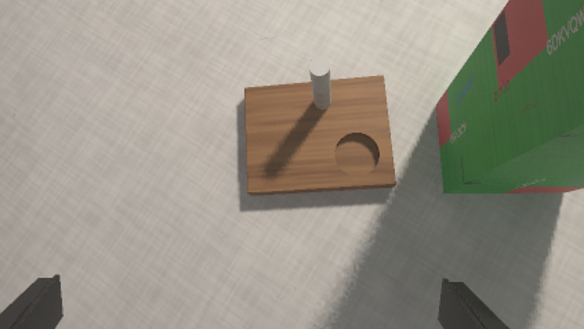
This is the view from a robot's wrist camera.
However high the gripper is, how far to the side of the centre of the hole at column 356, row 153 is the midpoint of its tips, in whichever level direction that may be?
70 mm
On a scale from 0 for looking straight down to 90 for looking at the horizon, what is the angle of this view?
11 degrees
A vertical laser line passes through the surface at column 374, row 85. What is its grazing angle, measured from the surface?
90 degrees
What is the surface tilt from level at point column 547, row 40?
90 degrees
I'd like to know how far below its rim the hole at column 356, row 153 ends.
6 mm
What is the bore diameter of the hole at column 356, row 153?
23 mm
